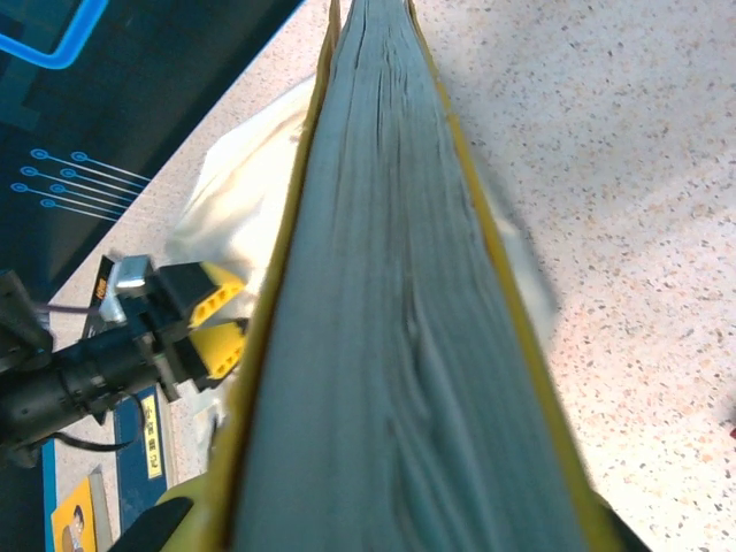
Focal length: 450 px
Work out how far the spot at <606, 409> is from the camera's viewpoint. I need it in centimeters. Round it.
Its depth is about 26 centimeters.
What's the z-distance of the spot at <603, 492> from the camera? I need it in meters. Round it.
Around 0.25 meters.
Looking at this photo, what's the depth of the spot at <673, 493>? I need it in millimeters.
232 millimeters from the camera.
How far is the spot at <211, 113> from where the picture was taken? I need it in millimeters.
Depth: 562 millimeters.
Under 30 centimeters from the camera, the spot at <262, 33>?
no
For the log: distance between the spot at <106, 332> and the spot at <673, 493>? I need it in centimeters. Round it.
It comes to 40 centimeters.
